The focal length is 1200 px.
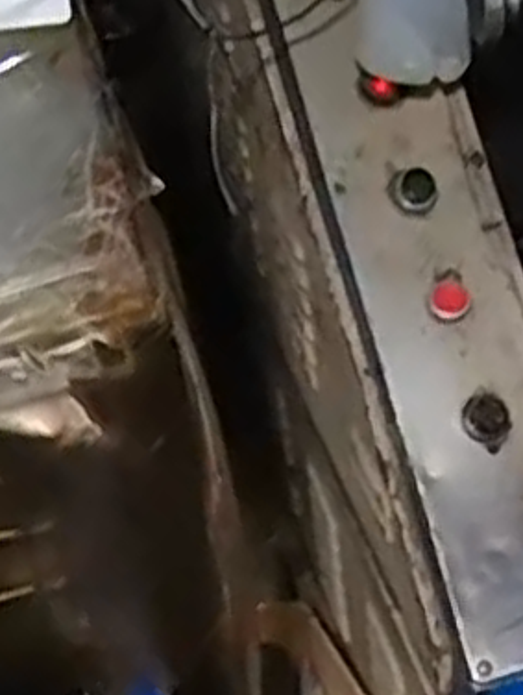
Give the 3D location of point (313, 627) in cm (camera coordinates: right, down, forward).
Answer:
(5.1, 27.6, 118.1)

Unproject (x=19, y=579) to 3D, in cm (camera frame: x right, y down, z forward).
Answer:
(-17.8, 17.2, 91.1)

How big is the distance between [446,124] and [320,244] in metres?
0.13

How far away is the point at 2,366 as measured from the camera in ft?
1.59

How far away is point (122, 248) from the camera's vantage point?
467 millimetres

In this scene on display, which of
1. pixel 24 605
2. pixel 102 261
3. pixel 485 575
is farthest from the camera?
pixel 24 605

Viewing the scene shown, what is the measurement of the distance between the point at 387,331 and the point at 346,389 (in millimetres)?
101

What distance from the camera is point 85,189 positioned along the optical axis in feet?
1.47

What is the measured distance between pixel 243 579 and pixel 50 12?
1.15 m

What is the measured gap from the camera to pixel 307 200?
36.95 inches

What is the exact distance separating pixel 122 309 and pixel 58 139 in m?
0.08

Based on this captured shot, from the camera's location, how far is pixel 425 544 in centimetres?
84.2

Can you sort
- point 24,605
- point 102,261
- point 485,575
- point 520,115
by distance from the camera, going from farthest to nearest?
1. point 520,115
2. point 24,605
3. point 485,575
4. point 102,261

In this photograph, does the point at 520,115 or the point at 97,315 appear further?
the point at 520,115

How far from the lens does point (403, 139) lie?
0.90 metres

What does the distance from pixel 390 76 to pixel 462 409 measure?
0.824 ft

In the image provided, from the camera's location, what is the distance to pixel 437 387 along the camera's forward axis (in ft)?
2.82

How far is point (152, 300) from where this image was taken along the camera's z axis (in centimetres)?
48.6

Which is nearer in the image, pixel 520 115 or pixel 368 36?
pixel 368 36

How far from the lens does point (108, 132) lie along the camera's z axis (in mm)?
436

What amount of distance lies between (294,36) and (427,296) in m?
0.22

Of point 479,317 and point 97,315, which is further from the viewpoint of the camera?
point 479,317

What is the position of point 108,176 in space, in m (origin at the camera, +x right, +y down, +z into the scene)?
(-0.055, -0.062, 0.446)
